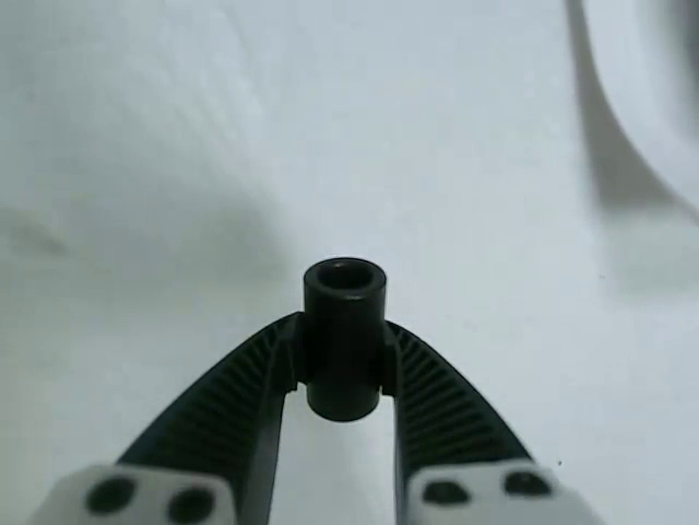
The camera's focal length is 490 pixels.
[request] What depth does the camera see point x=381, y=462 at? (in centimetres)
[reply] It's roughly 18.8 cm from the lens.
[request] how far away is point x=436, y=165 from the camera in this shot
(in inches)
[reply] I'd estimate 6.2 in.
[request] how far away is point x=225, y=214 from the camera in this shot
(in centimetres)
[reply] The camera is 16.2 cm from point x=225, y=214.
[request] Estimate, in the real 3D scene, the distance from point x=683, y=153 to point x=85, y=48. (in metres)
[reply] I get 0.180 m.
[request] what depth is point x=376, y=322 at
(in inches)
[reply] It's roughly 4.7 in from the lens.
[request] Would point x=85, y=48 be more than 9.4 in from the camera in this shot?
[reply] Nope.
